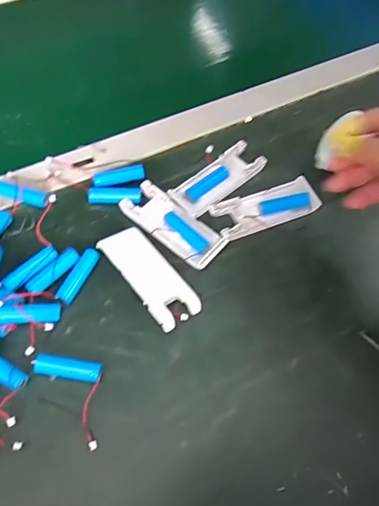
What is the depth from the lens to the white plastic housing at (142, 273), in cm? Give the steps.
Opposite edges: (104, 238), (175, 327)
True span across the view ≈ 10.0 cm
Span in pixels = √((175 − 104)² + (327 − 238)²) = 114 px
Focal length ≈ 400 px
Depth = focal length × true span / span in pixels = 400 × 10.0 / 114 = 35.1 cm
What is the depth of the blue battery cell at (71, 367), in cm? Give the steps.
Opposite edges: (32, 362), (101, 374)
True span across the view ≈ 5.5 cm
Span in pixels = √((101 − 32)² + (374 − 362)²) = 70 px
Depth = focal length × true span / span in pixels = 400 × 5.5 / 70 = 31.4 cm
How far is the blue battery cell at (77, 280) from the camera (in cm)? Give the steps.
Opposite edges: (95, 249), (61, 301)
True span across the view ≈ 5.5 cm
Span in pixels = √((95 − 61)² + (301 − 249)²) = 62 px
Depth = focal length × true span / span in pixels = 400 × 5.5 / 62 = 35.5 cm
